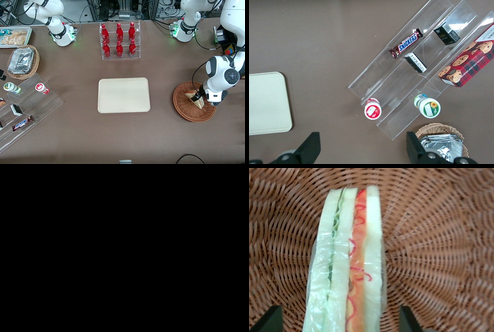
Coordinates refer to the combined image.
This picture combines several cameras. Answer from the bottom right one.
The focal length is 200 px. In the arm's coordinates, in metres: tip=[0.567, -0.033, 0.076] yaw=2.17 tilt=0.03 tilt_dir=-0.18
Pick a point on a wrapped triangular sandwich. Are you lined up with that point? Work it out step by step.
Wrapped triangular sandwich: at (346, 289)
Where the gripper would land: (342, 309)
Gap right in the picture ≈ 0.005 m
Gap up in the picture ≈ 0.027 m
Picture right, in the arm's axes = (cos(yaw), sin(yaw)) = (cos(2.17), sin(2.17)) = (-0.564, 0.826)
Picture up, in the arm's axes = (-sin(yaw), cos(yaw)) = (-0.826, -0.564)
Move = gap right * picture right + gap up * picture up = 0.005 * (-0.564, 0.826) + 0.027 * (-0.826, -0.564) = (-0.025, -0.011) m
Goal = tip + move = (0.567, -0.033) + (-0.025, -0.011) = (0.542, -0.044) m
Distance to move = sqrt((-0.025)^2 + (-0.011)^2) = 0.027 m
Lined up (within 0.02 m)? 0.027 >= 0.02, so no
